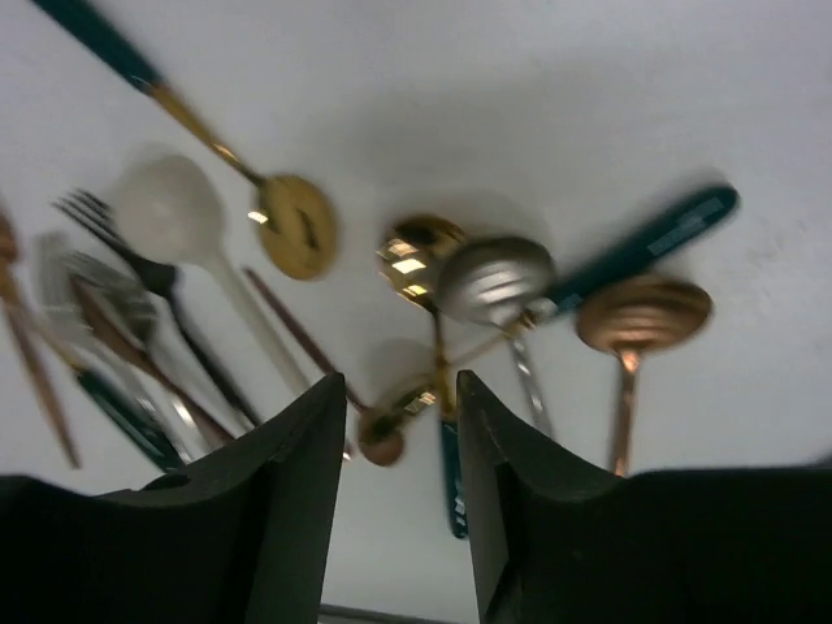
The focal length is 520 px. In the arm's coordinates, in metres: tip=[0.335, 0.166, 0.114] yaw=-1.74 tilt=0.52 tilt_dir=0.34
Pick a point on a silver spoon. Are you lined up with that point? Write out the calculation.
Silver spoon: pixel (492, 276)
Spot straight below the gripper: (449, 298)
Error right in the image ~ 0.016 m
Error up in the image ~ 0.012 m
Image right, in the arm's axes = (cos(yaw), sin(yaw)) = (cos(-1.74), sin(-1.74)) = (-0.168, -0.986)
Image up, in the arm's axes = (-sin(yaw), cos(yaw)) = (0.986, -0.168)
Move = error right * image right + error up * image up = 0.016 * (-0.168, -0.986) + 0.012 * (0.986, -0.168) = (0.009, -0.018) m
Goal = tip + move = (0.335, 0.166) + (0.009, -0.018) = (0.344, 0.148) m
Distance to move = sqrt(0.009**2 + (-0.018)**2) = 0.02012 m
Lined up (within 0.02 m)? 0.02012 >= 0.02, so no
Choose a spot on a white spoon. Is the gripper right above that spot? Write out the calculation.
White spoon: pixel (169, 215)
Spot straight below the gripper: (449, 298)
Error right in the image ~ -0.124 m
Error up in the image ~ 0.029 m
Image right, in the arm's axes = (cos(yaw), sin(yaw)) = (cos(-1.74), sin(-1.74)) = (-0.168, -0.986)
Image up, in the arm's axes = (-sin(yaw), cos(yaw)) = (0.986, -0.168)
Move = error right * image right + error up * image up = -0.124 * (-0.168, -0.986) + 0.029 * (0.986, -0.168) = (0.049, 0.117) m
Goal = tip + move = (0.335, 0.166) + (0.049, 0.117) = (0.384, 0.283) m
Distance to move = sqrt(0.049**2 + 0.117**2) = 0.127 m
Lined up (within 0.02 m)? 0.127 >= 0.02, so no
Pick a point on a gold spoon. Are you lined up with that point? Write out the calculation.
Gold spoon: pixel (642, 315)
Spot straight below the gripper: (449, 298)
Error right in the image ~ 0.072 m
Error up in the image ~ 0.000 m
Image right, in the arm's axes = (cos(yaw), sin(yaw)) = (cos(-1.74), sin(-1.74)) = (-0.168, -0.986)
Image up, in the arm's axes = (-sin(yaw), cos(yaw)) = (0.986, -0.168)
Move = error right * image right + error up * image up = 0.072 * (-0.168, -0.986) + 0.000 * (0.986, -0.168) = (-0.012, -0.071) m
Goal = tip + move = (0.335, 0.166) + (-0.012, -0.071) = (0.323, 0.095) m
Distance to move = sqrt((-0.012)**2 + (-0.071)**2) = 0.072 m
Lined up (within 0.02 m)? 0.072 >= 0.02, so no
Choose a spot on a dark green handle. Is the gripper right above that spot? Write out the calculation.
Dark green handle: pixel (146, 434)
Spot straight below the gripper: (449, 298)
Error right in the image ~ -0.191 m
Error up in the image ~ -0.113 m
Image right, in the arm's axes = (cos(yaw), sin(yaw)) = (cos(-1.74), sin(-1.74)) = (-0.168, -0.986)
Image up, in the arm's axes = (-sin(yaw), cos(yaw)) = (0.986, -0.168)
Move = error right * image right + error up * image up = -0.191 * (-0.168, -0.986) + (-0.113) * (0.986, -0.168) = (-0.079, 0.207) m
Goal = tip + move = (0.335, 0.166) + (-0.079, 0.207) = (0.256, 0.373) m
Distance to move = sqrt((-0.079)**2 + 0.207**2) = 0.222 m
Lined up (within 0.02 m)? 0.222 >= 0.02, so no
